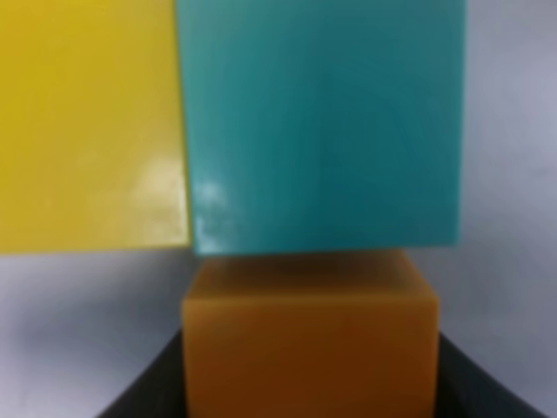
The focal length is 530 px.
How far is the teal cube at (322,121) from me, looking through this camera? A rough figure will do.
7 centimeters
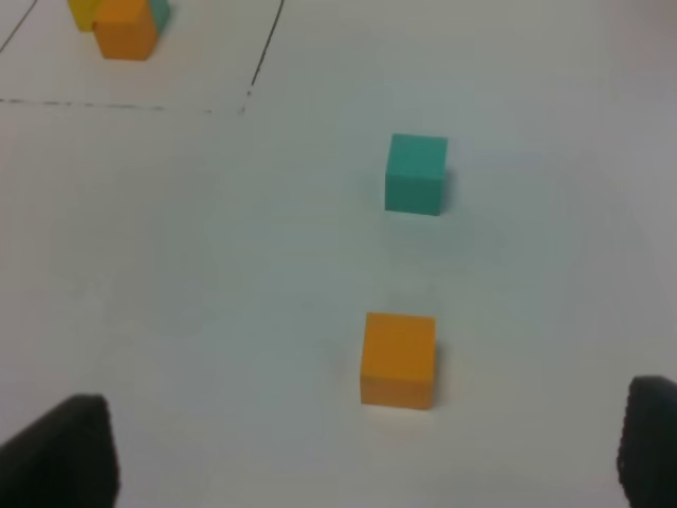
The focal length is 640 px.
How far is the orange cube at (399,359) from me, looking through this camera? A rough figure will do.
36 centimeters
